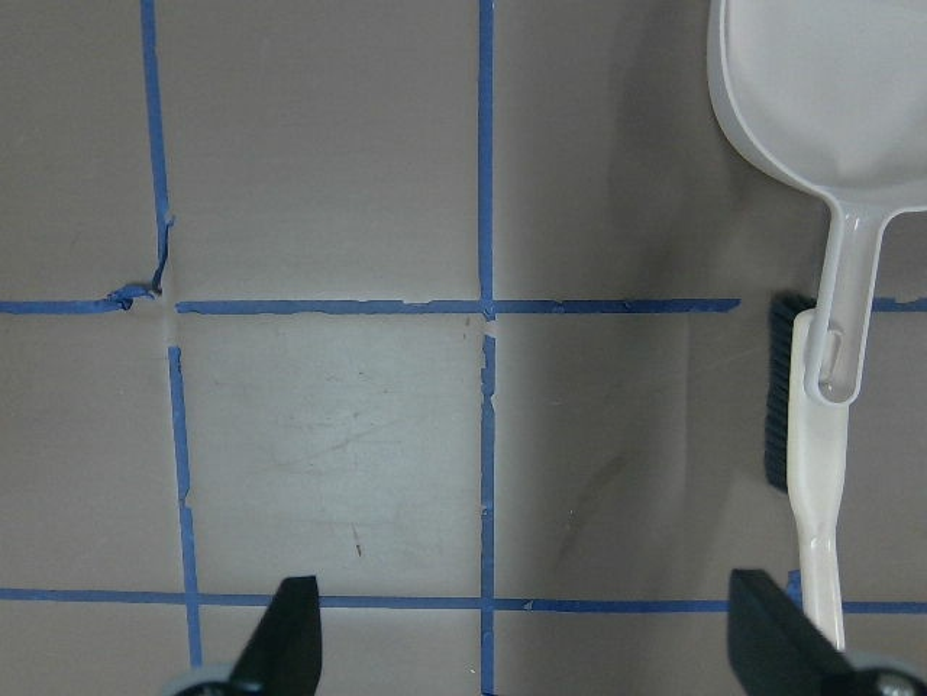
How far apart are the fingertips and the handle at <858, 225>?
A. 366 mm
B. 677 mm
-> A
